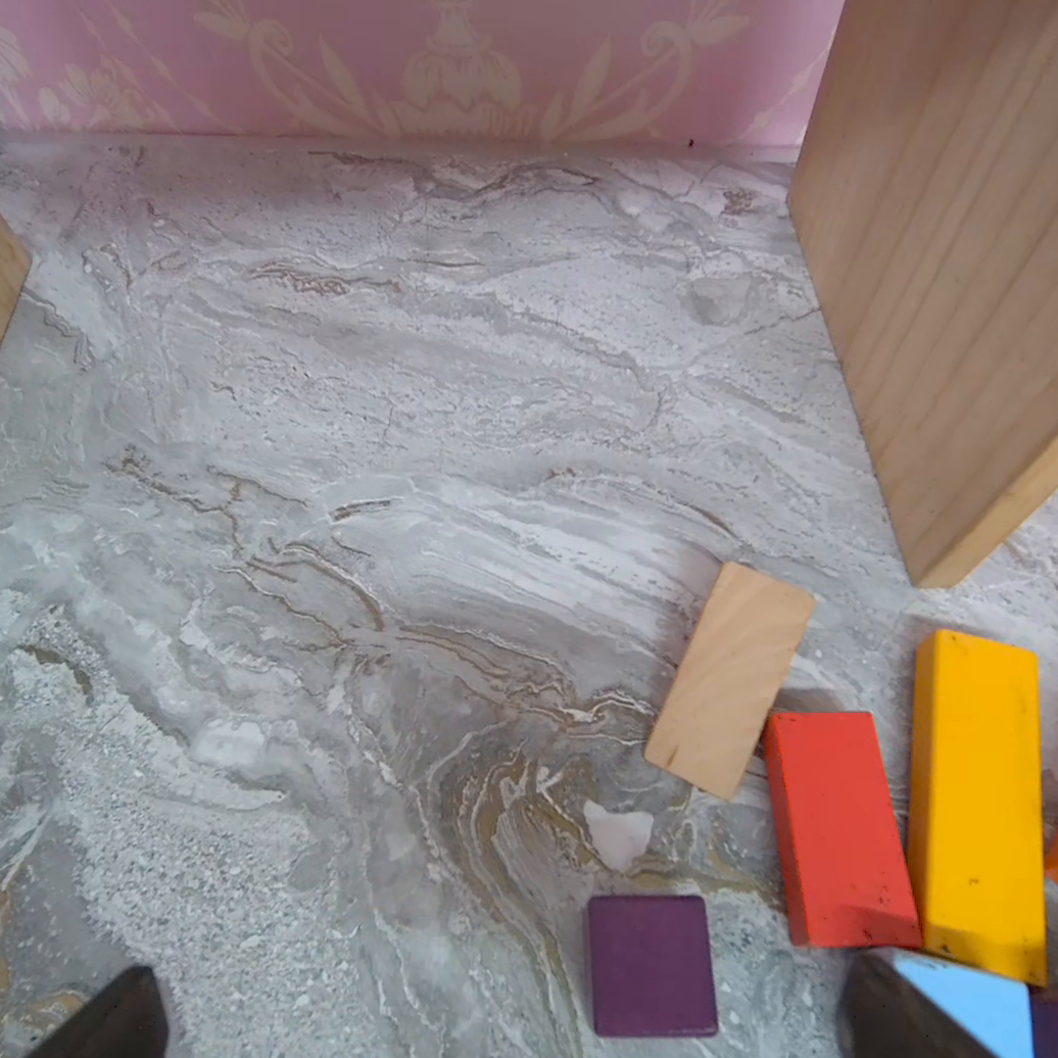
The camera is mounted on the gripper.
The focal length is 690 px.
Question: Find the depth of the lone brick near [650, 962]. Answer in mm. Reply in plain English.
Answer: The picture puts the lone brick near [650, 962] at a depth of 169mm.

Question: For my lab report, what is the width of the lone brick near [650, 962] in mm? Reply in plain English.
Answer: Measured across, the lone brick near [650, 962] comes to 31mm.

